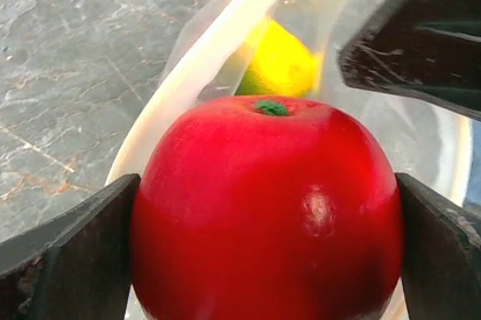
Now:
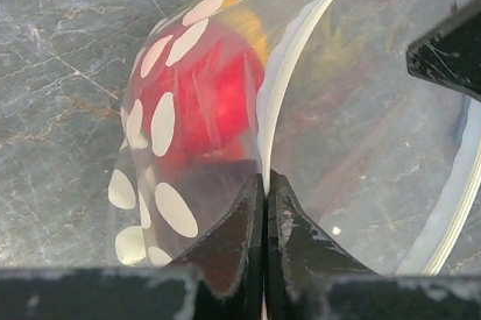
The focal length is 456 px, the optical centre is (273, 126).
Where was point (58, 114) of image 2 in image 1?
[5, 193]
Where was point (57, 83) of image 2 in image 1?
[4, 158]
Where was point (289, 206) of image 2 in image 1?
on the gripper
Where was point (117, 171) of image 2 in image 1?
hidden
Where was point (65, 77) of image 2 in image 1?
[13, 151]
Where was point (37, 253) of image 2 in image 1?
out of view
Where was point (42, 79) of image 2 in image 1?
out of view
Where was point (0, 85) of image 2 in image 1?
out of view
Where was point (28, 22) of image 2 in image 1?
out of view
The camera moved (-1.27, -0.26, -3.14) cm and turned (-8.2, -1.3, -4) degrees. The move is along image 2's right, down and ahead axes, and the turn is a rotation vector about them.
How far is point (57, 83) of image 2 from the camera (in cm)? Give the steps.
Match in image 1: (4, 158)
Lens distortion: small
With the camera's turn undone = (4, 158) rotated by (8.2, 1.3, 4) degrees = (18, 74)
Disparity in x = 18 - 57 = -39 px
Pixels from centre = 18 - 273 = -255 px
Depth = (focal length * move right - pixels from centre * move ahead) / disparity = (456 * (-1.27) - (-255) * (-3.14)) / (-39) = (-579.12 - 800.7) / (-39) = -1379.82 / (-39) = 35.4 cm
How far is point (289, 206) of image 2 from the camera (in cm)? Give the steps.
Match in image 1: it moves with the camera, so can't triangulate
Depth by eye: about 11.4 cm
